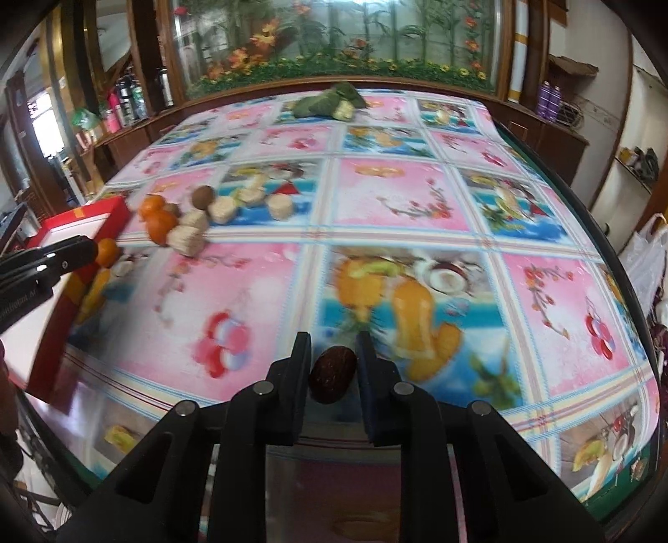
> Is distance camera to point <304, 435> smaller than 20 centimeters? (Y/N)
Y
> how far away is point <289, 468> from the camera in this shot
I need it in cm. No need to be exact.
10 centimeters
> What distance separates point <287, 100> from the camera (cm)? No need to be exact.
48 centimeters
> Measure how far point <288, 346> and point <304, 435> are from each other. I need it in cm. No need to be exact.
5 centimeters
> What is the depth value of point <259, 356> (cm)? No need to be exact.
14 centimeters
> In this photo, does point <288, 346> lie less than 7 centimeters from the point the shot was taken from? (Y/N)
N
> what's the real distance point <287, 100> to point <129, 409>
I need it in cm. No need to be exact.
61 centimeters
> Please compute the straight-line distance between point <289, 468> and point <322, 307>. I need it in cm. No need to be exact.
10 centimeters
